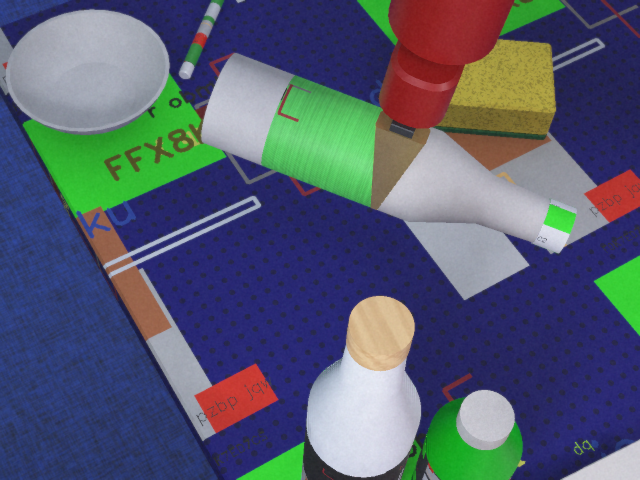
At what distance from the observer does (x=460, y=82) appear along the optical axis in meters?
0.802

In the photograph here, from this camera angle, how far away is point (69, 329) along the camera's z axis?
5.221 feet

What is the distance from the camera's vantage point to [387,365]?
0.467 metres

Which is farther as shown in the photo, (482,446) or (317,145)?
(317,145)

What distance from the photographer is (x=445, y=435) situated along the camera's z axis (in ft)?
1.900

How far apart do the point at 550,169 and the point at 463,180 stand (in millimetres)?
214

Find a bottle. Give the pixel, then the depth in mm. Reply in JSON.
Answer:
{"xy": [365, 400], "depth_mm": 498}

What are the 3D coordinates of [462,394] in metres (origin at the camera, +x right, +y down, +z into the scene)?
(0.097, 0.105, 0.700)

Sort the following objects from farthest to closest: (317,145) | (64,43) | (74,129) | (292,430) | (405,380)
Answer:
(64,43), (74,129), (292,430), (317,145), (405,380)

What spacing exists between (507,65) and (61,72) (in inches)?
14.09

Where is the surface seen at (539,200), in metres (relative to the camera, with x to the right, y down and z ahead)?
(0.133, -0.024, 0.625)

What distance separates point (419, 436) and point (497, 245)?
0.543 feet

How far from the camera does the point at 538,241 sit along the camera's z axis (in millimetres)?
627

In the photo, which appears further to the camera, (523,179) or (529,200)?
(523,179)

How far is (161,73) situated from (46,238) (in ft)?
3.076

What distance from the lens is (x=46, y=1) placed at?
1962 mm

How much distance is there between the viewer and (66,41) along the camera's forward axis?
0.832m

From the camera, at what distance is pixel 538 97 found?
0.797 meters
